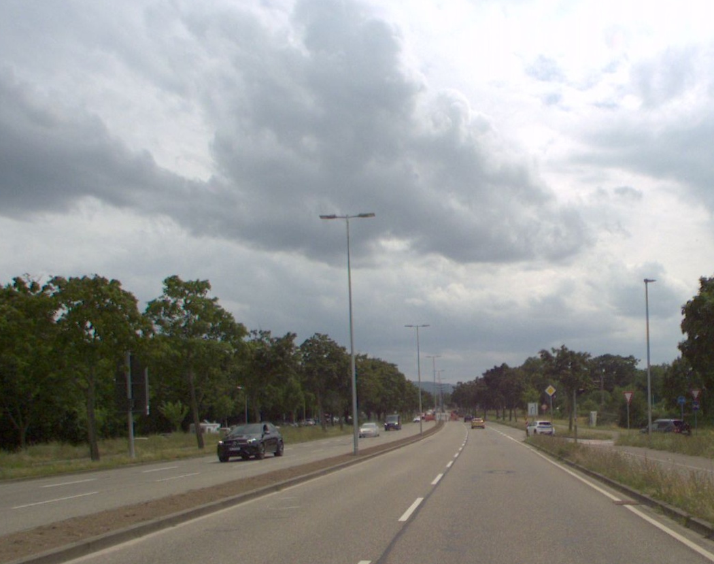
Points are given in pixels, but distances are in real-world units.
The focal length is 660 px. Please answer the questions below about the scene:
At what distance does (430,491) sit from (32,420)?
53.8 metres

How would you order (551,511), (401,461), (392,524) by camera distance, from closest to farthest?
(392,524) → (551,511) → (401,461)

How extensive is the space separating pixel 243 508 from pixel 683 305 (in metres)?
33.0

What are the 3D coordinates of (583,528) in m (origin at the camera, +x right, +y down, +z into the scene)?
(3.08, 3.26, 8.20)

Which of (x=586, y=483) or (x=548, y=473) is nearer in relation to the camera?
(x=586, y=483)

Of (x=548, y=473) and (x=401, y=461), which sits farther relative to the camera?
(x=401, y=461)

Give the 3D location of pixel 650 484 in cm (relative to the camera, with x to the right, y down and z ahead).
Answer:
(559, 371, 1139)

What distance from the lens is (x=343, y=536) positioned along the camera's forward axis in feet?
27.8

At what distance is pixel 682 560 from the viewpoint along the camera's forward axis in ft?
19.9

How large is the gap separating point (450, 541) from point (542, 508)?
10.2 ft

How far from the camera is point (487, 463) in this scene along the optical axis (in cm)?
2216

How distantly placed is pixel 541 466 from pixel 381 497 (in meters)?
9.20

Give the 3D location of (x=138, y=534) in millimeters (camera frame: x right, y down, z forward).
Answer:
(-2873, 3347, 9062)

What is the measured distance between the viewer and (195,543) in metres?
8.36

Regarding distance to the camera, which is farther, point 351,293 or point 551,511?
point 351,293

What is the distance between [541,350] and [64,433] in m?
46.6

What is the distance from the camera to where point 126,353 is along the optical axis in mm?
34534

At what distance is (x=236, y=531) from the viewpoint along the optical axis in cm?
941

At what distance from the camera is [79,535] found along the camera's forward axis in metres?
8.61

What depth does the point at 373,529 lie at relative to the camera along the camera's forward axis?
8.99 meters

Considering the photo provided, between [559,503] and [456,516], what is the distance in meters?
2.23

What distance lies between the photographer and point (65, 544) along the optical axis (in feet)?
26.0

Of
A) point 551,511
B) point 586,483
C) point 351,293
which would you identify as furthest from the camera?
point 351,293
